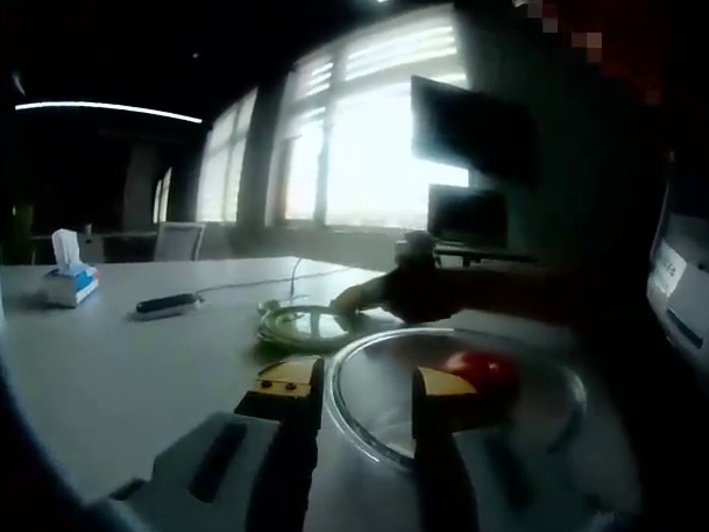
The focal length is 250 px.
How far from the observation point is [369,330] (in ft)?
1.196

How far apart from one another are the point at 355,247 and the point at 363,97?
1.158 metres

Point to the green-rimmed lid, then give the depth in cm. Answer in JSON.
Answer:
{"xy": [304, 325], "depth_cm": 35.4}

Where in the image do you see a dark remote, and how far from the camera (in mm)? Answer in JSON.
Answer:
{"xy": [165, 304], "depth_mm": 317}

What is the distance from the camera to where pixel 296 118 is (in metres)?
1.980

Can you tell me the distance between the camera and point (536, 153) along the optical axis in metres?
0.867

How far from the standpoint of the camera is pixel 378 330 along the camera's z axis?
368mm

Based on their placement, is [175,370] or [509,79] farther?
[509,79]

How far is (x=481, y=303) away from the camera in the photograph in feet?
1.156

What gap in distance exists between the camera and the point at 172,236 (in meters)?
1.262

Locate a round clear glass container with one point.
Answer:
[533, 425]

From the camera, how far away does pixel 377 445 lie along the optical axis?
82 mm

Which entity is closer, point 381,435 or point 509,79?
point 381,435

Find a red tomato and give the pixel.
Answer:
[480, 367]

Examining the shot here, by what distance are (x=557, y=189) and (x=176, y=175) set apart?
6.300 m

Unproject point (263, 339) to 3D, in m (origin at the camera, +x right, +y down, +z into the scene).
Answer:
(-0.119, 0.096, 0.296)

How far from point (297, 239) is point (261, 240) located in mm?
537

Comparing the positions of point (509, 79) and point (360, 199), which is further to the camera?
point (360, 199)

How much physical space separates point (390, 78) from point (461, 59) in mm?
552

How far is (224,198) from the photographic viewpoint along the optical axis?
2.840 metres

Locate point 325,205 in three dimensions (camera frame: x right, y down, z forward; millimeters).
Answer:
(-221, -455, 1812)

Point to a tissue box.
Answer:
(69, 284)
